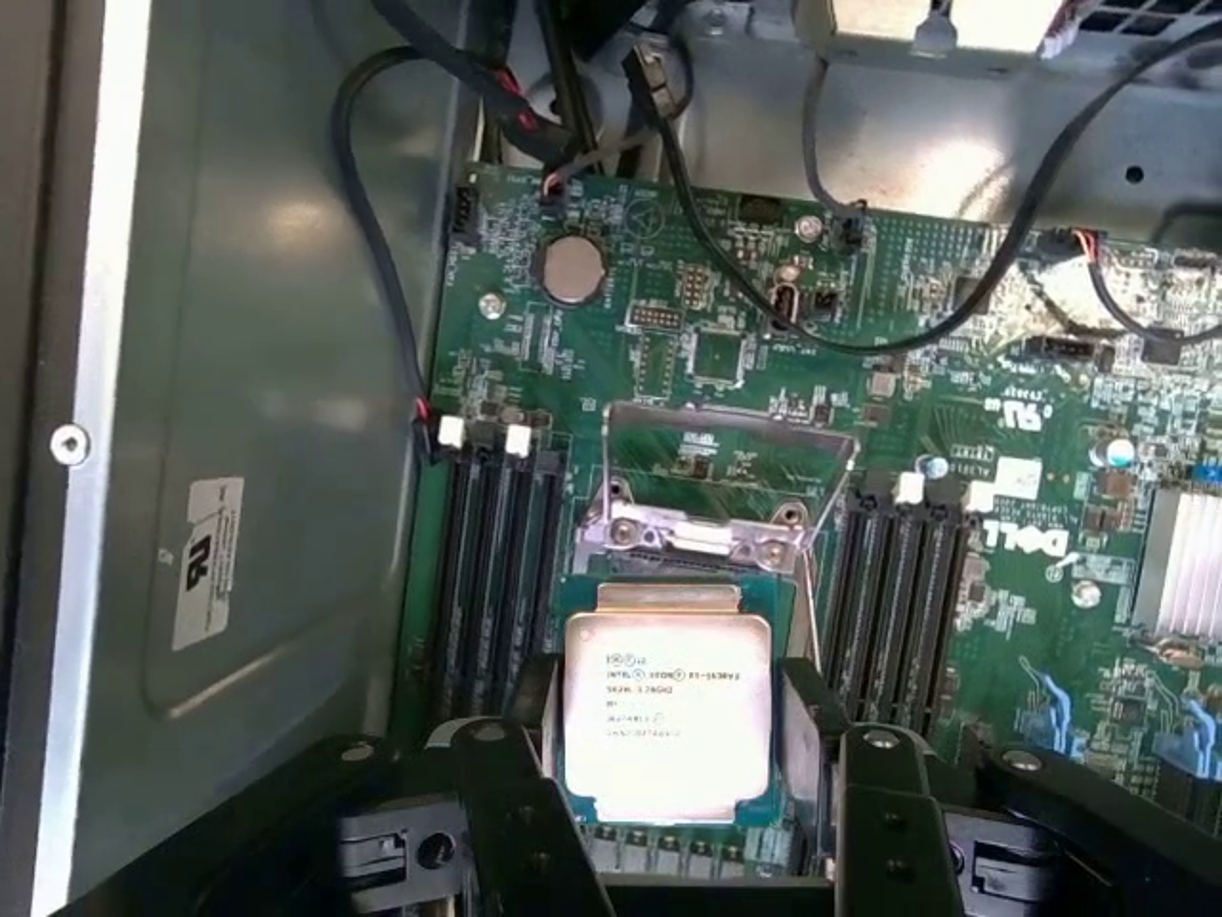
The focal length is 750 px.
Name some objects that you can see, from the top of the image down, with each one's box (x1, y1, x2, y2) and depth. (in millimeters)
black cable: [535, 0, 598, 153], 238 mm
black cable: [372, 0, 573, 166], 203 mm
black cable: [802, 57, 865, 220], 236 mm
green motherboard: [399, 166, 1222, 795], 239 mm
black cable: [1086, 254, 1222, 346], 210 mm
metal CPU socket bracket: [575, 401, 859, 575], 233 mm
black RAM slot: [525, 453, 567, 655], 241 mm
black RAM slot: [460, 457, 514, 716], 243 mm
silver heat sink: [1134, 489, 1222, 640], 219 mm
black RAM slot: [821, 493, 871, 693], 232 mm
black RAM slot: [863, 506, 926, 722], 232 mm

